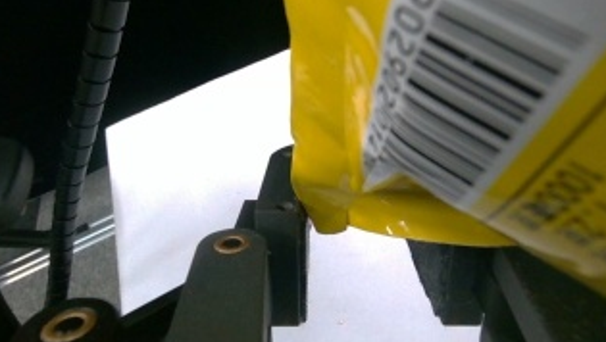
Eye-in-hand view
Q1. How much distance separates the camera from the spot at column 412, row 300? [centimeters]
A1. The spot at column 412, row 300 sits about 20.9 centimeters away.

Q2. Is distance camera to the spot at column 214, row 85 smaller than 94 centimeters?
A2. Yes.

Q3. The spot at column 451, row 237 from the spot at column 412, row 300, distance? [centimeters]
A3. The distance is about 15.4 centimeters.

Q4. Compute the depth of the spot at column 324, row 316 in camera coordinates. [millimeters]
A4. It's about 217 millimeters away.

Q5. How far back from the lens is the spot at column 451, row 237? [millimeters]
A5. Around 68 millimeters.

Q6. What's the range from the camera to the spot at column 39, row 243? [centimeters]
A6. Maybe 123.1 centimeters.

